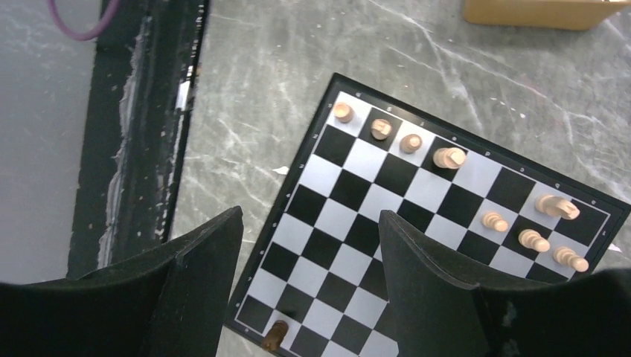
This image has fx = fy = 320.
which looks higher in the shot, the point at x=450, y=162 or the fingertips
The point at x=450, y=162
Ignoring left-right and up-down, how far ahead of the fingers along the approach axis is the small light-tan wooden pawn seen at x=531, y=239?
5.1cm
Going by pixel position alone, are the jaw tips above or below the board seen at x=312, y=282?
Above
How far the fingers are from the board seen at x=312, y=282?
19.0cm
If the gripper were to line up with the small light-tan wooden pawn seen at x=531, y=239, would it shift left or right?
Right
